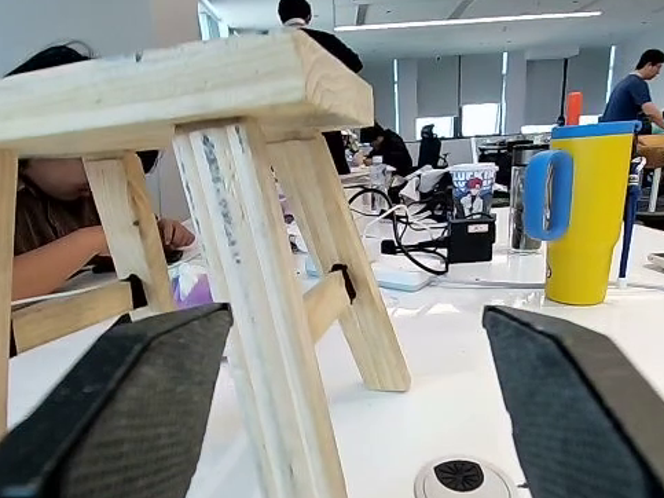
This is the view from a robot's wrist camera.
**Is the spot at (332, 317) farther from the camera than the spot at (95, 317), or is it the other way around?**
spot at (95, 317)

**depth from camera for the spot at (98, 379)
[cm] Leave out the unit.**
6.2

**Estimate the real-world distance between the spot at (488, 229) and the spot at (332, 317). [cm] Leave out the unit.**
53.1

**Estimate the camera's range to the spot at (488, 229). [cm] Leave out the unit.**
70.0

